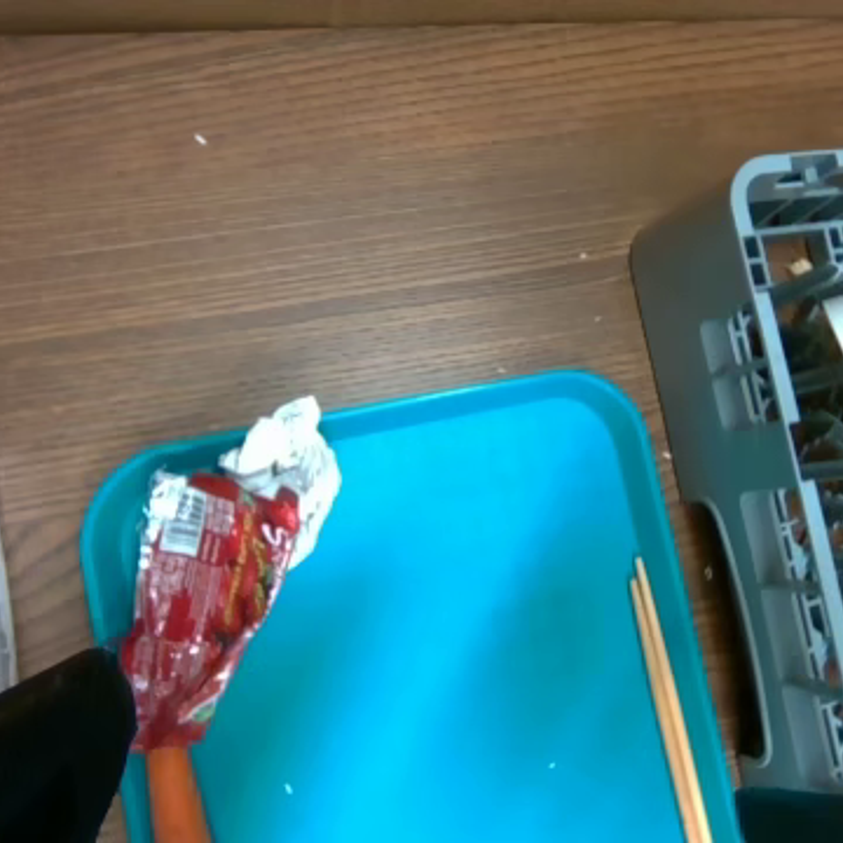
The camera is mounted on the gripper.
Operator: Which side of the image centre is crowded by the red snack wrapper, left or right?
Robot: Left.
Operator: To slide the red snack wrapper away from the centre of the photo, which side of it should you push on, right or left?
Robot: Right.
